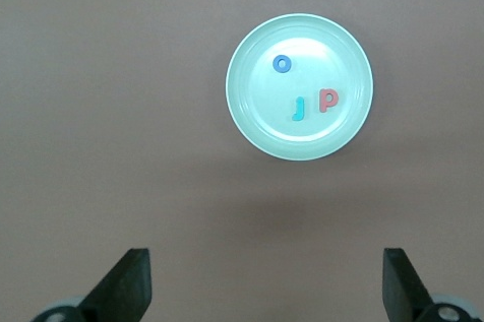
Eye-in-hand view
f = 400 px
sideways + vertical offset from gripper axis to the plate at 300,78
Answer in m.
Move 0.020 m right and 0.069 m up.
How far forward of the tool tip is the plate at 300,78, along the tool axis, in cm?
Estimated 39.1 cm.
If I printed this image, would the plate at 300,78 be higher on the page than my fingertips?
Yes.
